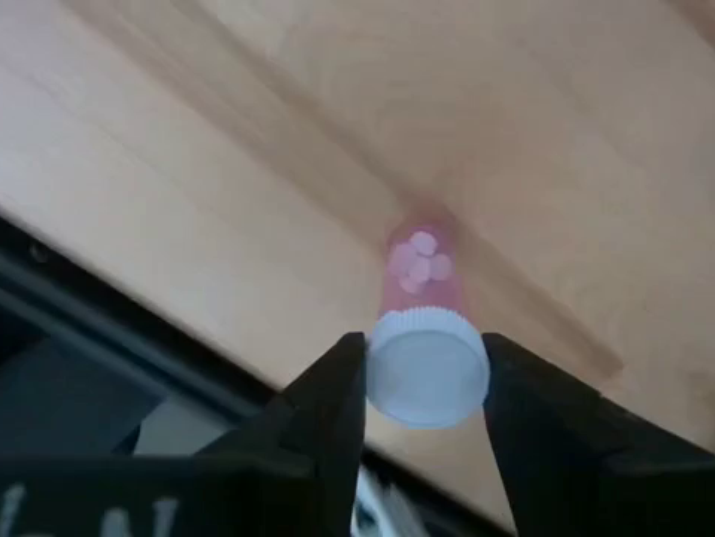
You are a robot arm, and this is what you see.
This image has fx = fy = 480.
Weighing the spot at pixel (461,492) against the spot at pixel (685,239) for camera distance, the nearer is the spot at pixel (685,239).
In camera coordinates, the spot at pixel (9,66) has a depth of 139 mm.
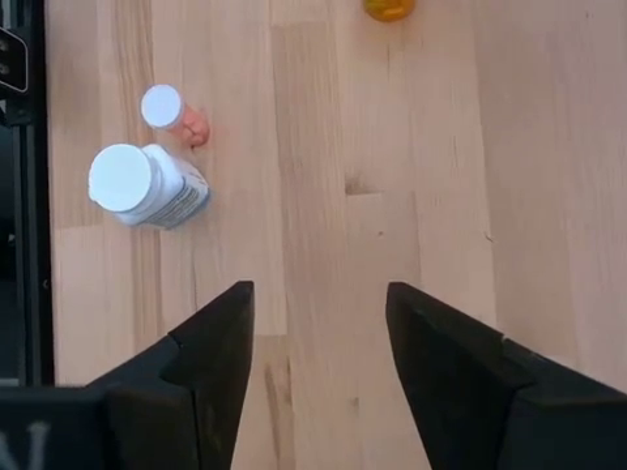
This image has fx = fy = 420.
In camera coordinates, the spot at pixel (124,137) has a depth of 320 mm.
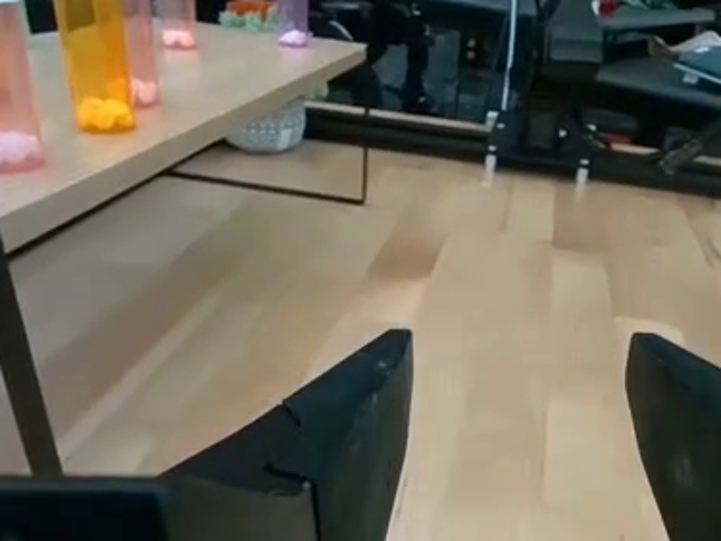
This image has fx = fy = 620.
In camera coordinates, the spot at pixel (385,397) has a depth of 84 mm.
